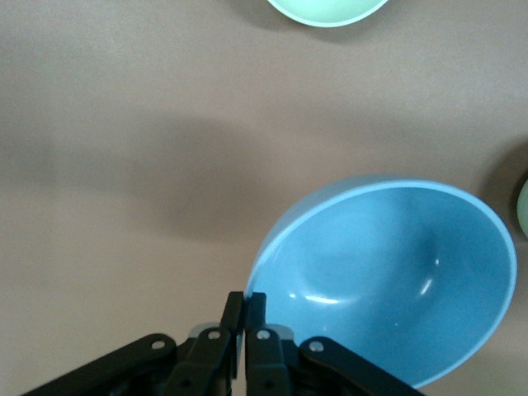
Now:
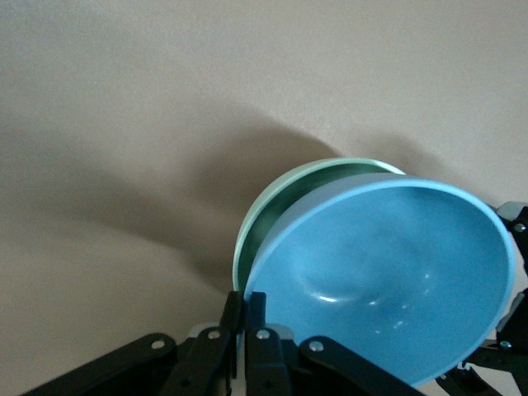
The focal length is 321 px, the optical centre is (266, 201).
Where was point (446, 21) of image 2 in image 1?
out of view
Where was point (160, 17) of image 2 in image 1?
[458, 101]
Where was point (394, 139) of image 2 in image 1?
out of view
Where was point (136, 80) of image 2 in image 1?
[446, 137]
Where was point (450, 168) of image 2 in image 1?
out of view
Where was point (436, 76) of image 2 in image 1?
out of view
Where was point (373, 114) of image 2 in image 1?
out of view
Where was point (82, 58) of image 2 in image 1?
[420, 135]
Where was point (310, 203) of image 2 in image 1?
moved
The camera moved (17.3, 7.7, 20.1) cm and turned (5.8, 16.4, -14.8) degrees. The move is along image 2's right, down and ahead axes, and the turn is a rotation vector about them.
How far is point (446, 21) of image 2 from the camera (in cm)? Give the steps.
In image 1: out of view, so can't triangulate
Depth by eye ≈ 21.6 cm
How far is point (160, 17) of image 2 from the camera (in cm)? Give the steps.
In image 1: (458, 101)
Lens distortion: small
Corrected for the turn = (458, 101) rotated by (-5.8, -16.4, 14.8) degrees = (359, 179)
Shift in x = 359 - 160 = 199 px
Pixels from centre = 359 - 266 = 93 px
Depth = (focal length × move right - pixels from centre × move ahead) / shift = (321 × 17.3 - 93 × 20.1) / 199 = (5553.3 - 1869.3) / 199 = 3684 / 199 = 18.5 cm
